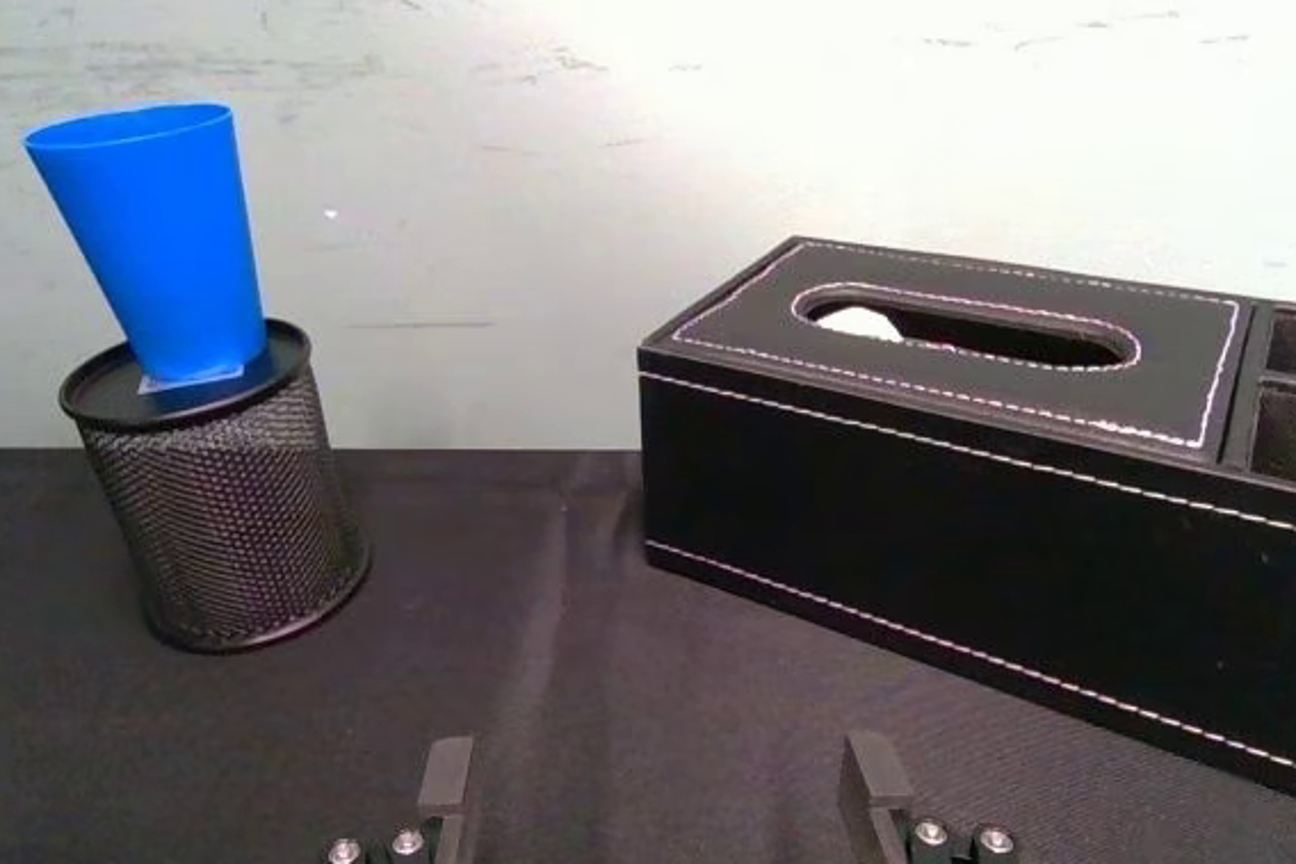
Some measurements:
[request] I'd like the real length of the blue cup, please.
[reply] approx. 9.5 cm
